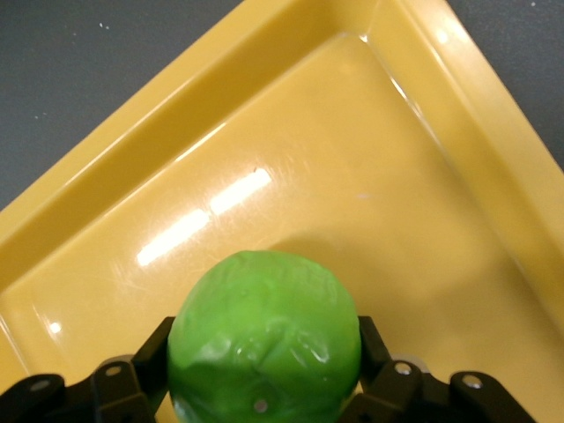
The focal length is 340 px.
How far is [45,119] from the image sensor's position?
0.215m

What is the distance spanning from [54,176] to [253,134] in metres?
0.106

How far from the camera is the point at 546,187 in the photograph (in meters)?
0.127

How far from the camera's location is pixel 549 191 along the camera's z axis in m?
0.128

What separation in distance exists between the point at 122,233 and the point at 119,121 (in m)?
0.073

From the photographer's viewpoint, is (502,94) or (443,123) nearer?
(502,94)

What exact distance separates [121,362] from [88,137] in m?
0.110

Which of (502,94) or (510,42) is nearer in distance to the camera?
(502,94)

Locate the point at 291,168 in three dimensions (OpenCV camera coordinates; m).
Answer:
(0.004, -0.023, 0.177)

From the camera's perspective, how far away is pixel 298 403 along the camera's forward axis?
104 mm

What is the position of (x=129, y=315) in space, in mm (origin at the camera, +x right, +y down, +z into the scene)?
(-95, 63, 208)

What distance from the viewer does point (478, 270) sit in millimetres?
159

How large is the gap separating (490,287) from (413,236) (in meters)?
0.042

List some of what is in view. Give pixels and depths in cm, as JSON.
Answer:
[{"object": "apple", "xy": [265, 338], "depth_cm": 10.3}, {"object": "tray floor", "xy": [352, 176], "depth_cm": 17.0}]

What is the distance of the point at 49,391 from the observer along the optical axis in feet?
0.329

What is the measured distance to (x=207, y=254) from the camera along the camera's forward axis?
0.192 meters

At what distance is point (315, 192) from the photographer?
0.175 meters

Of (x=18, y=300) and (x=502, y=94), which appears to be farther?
(x=18, y=300)
